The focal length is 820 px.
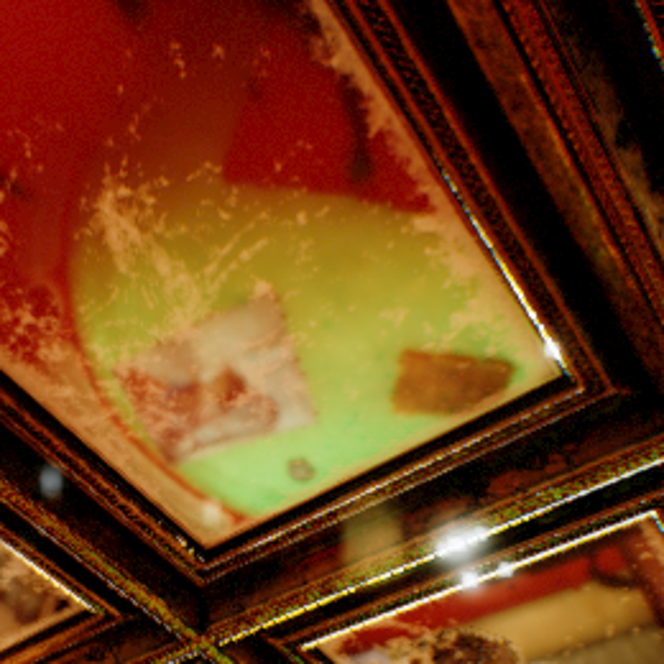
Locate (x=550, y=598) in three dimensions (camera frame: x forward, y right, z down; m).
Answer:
(1.70, 0.42, 0.54)

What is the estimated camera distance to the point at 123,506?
56.2 inches

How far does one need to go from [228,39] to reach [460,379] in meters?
0.62

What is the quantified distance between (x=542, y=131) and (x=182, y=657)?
1196 mm

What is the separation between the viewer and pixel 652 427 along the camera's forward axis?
4.62 feet

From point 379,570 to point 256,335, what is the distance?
0.55m

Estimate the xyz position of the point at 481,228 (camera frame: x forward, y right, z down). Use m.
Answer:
(1.20, 0.18, -0.12)

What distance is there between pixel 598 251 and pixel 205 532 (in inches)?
31.4

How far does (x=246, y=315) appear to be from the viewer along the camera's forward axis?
1264 mm

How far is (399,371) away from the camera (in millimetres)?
1351

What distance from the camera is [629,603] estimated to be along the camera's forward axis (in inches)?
67.9

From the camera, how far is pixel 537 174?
1.18 metres

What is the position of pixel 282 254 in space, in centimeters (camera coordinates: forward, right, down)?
(122, -8, -10)

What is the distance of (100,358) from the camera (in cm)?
128

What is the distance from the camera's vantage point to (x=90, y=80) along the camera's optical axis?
1.05 meters

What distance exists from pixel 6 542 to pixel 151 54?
92cm

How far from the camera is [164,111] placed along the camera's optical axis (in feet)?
3.57
